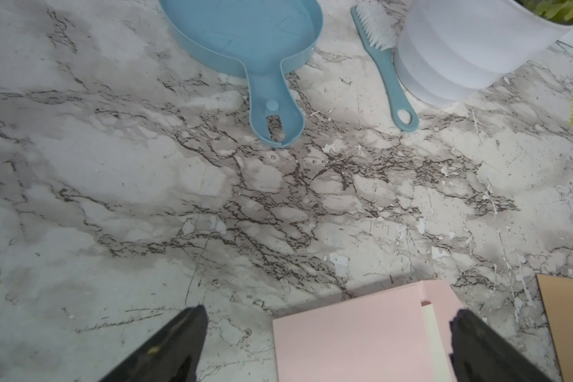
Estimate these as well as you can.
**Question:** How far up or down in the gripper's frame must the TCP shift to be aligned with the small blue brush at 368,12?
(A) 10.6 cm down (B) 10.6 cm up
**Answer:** B

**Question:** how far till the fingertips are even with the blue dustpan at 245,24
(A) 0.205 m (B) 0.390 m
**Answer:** A

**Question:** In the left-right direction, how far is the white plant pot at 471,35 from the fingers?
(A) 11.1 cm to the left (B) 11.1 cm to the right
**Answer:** B

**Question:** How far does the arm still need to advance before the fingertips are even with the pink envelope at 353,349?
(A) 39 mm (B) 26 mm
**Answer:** A

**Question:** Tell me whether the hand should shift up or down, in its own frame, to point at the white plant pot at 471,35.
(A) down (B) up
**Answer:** B

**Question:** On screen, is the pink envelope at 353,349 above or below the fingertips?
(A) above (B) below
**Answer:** B

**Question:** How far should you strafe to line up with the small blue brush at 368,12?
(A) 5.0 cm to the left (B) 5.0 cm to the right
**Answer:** B

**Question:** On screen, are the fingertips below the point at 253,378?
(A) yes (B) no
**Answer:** B

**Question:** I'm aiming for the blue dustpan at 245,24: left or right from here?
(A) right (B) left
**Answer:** B

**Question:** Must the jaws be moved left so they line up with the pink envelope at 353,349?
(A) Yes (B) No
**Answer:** B

